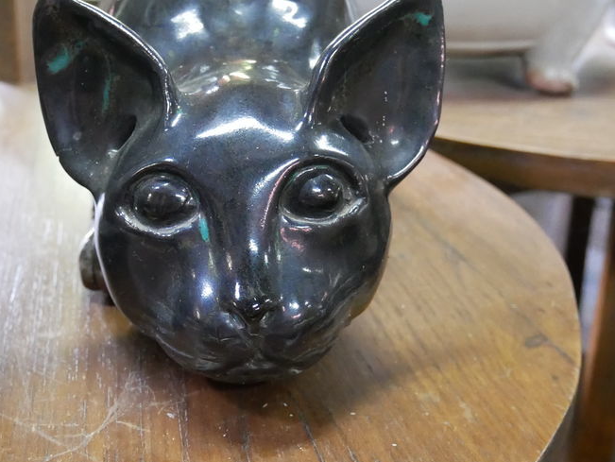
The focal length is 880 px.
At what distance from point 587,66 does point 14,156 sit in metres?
0.56

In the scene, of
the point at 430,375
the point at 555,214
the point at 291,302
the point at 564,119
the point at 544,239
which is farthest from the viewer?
the point at 555,214

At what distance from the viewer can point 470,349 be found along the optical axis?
434 mm

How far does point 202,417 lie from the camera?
1.19ft

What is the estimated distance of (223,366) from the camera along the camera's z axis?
1.14 ft

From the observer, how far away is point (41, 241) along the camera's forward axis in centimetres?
52

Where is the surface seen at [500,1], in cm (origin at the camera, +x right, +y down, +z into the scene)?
(15, -18, 72)

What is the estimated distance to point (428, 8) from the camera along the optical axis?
380mm

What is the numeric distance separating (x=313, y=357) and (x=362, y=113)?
0.36ft

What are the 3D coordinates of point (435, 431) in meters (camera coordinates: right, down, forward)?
(0.05, 0.08, 0.37)

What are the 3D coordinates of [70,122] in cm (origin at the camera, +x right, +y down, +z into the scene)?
(-10, -5, 38)

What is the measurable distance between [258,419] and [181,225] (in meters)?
0.09

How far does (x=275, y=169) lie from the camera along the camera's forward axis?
342mm

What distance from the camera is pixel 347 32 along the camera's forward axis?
14.2 inches

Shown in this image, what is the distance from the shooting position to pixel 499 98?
0.80 meters

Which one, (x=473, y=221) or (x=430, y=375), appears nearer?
(x=430, y=375)

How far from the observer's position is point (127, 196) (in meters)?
0.35

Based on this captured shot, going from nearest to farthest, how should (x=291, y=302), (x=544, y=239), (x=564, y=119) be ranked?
(x=291, y=302), (x=544, y=239), (x=564, y=119)

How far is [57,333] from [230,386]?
96mm

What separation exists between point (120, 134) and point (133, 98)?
0.7 inches

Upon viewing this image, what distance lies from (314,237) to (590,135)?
1.31 feet

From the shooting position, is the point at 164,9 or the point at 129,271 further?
the point at 164,9

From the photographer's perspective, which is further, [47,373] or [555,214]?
[555,214]
